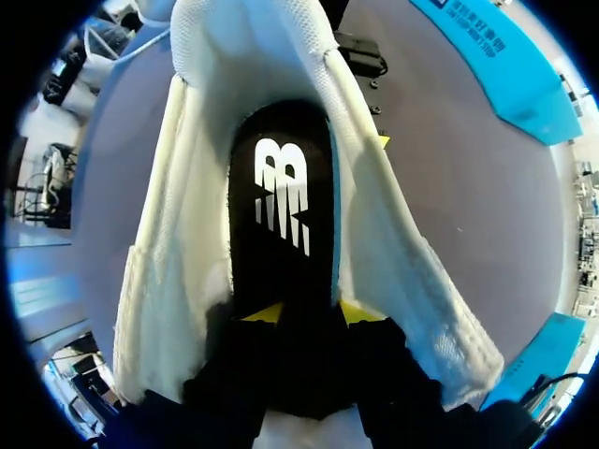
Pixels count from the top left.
The vector from the spot at pixel [297, 157] to the black insole at [282, 196] has a length of 2.1 cm.
Measured from the camera, the farther of the black insole at [282, 196] and the spot at pixel [416, 86] is the spot at pixel [416, 86].
Seen from the camera, the spot at pixel [445, 212] lies at a depth of 13.6 cm.
